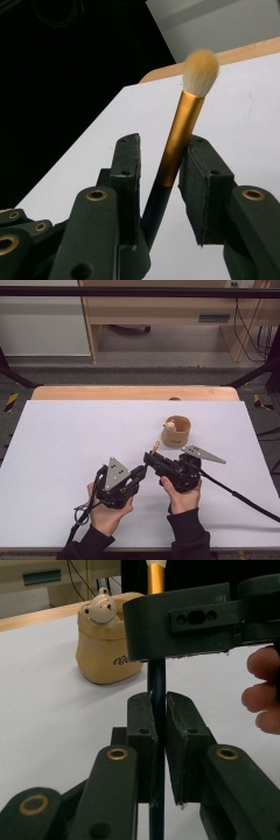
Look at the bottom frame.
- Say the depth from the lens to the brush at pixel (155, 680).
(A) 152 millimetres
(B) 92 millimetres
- B
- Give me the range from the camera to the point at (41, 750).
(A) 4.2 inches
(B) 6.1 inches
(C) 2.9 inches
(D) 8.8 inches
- D
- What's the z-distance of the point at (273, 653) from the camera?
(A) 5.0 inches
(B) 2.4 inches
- A
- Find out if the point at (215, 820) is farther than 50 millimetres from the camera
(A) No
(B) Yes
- B
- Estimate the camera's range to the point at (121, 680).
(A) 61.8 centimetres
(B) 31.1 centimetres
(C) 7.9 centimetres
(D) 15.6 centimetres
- B
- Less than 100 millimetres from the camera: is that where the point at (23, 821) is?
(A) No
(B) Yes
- B
